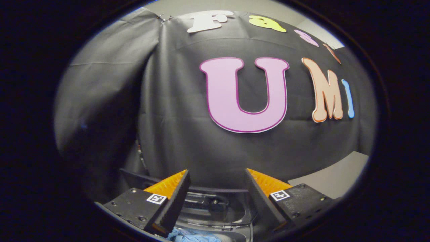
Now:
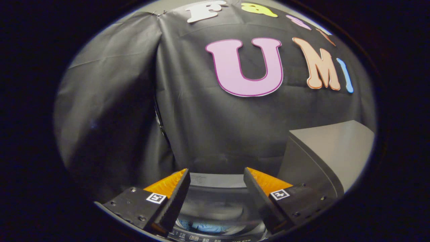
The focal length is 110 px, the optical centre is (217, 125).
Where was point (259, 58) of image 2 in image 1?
[261, 85]
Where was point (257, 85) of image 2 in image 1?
[254, 119]
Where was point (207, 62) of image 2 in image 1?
[200, 84]
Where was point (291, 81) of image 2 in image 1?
[293, 114]
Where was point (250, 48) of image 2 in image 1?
[252, 71]
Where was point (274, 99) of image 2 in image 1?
[272, 135]
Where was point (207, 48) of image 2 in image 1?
[202, 67]
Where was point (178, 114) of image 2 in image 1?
[158, 143]
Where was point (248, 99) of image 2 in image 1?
[241, 136]
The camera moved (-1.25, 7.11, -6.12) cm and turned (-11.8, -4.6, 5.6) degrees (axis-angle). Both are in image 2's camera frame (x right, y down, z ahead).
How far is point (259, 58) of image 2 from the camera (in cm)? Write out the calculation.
Match in image 1: (261, 85)
Lens distortion: too large to triangulate
Depth ≈ 32.7 cm
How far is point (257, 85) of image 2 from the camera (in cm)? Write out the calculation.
Match in image 1: (254, 119)
Lens distortion: too large to triangulate
Depth ≈ 37.6 cm
